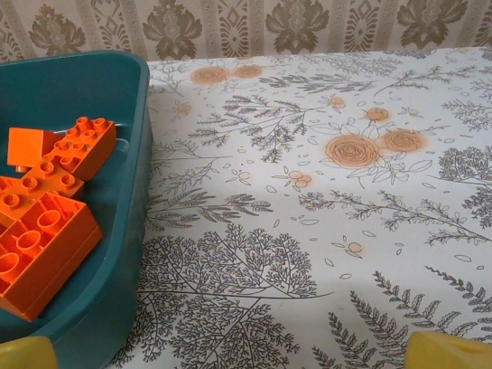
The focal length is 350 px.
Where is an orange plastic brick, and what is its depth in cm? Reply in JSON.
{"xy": [23, 269], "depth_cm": 18.1}
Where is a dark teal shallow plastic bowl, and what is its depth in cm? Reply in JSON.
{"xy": [44, 94], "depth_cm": 28.7}
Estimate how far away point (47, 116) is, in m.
0.298
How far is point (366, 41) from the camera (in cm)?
39.7
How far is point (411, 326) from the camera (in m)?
0.174
